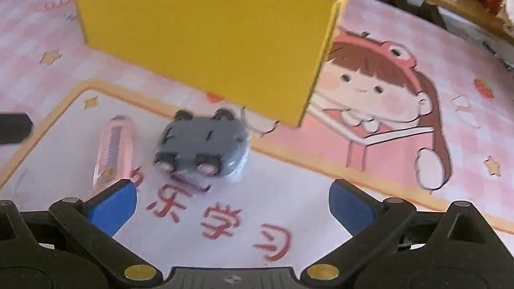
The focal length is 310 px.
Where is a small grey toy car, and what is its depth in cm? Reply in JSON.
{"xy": [199, 149], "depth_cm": 18.0}
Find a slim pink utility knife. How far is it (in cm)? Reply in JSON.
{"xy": [112, 151], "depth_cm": 20.6}
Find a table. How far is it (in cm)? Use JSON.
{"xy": [470, 122], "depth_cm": 26.9}
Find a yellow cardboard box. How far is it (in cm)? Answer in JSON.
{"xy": [199, 23], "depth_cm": 21.8}
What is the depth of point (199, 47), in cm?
23.5
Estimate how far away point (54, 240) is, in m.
0.073
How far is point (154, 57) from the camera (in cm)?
26.8
